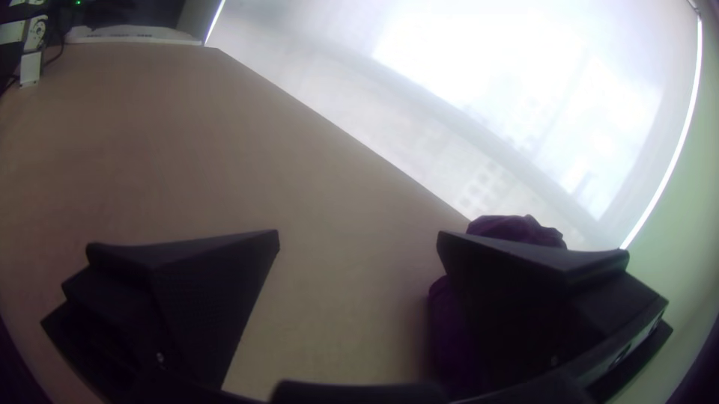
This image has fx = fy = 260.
depth to the spot at pixel <213, 224> = 21.3 centimetres
depth to the spot at pixel <505, 262> = 6.1 centimetres
depth to the spot at pixel <370, 224> = 34.7 centimetres
depth to the spot at pixel <344, 120> = 80.7 centimetres
depth to the spot at pixel <220, 100> = 43.8 centimetres
depth to the spot at pixel <454, 25> = 61.7 centimetres
the spot at pixel <517, 103> depth (from camera) = 59.1 centimetres
